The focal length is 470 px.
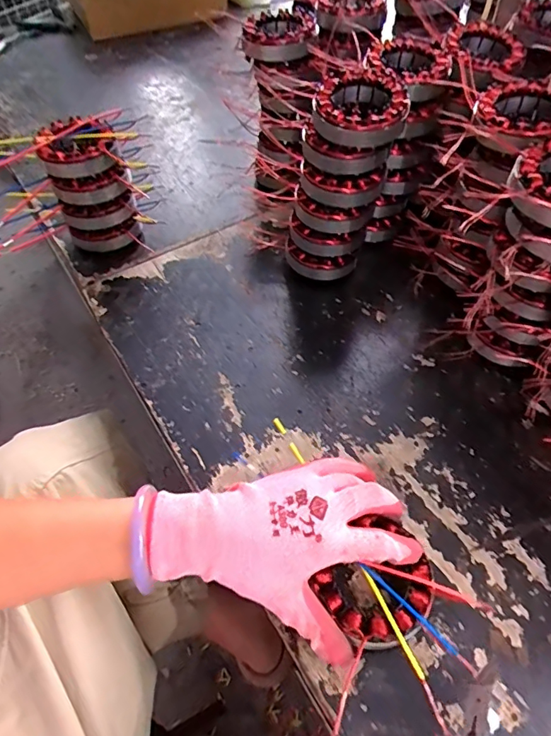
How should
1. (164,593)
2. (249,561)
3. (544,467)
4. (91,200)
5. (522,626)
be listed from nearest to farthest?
(249,561) → (522,626) → (544,467) → (164,593) → (91,200)

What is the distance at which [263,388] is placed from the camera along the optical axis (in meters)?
0.476

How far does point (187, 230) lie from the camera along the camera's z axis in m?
0.632

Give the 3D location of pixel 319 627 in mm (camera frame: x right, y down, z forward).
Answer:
(29, 172, 314)

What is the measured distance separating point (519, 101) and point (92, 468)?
0.545 meters

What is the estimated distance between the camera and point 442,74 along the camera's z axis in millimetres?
467

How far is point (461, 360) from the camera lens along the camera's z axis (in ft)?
1.604

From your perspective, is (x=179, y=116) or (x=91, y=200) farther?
(x=179, y=116)

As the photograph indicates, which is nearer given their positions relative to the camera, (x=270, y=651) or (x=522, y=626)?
(x=522, y=626)

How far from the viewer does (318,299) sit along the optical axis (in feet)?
1.801

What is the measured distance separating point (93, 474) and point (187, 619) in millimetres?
197

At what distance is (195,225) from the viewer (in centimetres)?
63.7

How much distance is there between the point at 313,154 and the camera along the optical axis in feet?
1.533

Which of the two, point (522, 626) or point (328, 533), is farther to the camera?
point (522, 626)

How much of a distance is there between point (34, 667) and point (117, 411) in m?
0.847

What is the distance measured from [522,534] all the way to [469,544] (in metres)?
0.046

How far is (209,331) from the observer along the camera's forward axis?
1.709 feet

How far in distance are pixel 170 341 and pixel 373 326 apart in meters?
0.224

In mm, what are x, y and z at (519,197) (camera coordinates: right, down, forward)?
(186, -130, 361)

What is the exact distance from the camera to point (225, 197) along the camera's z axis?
67.2 centimetres

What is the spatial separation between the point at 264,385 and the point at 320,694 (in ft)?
0.856

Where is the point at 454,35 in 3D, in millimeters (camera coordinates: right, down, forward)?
(192, -356, 506)

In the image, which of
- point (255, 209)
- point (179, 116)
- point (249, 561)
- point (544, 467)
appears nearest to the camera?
point (249, 561)
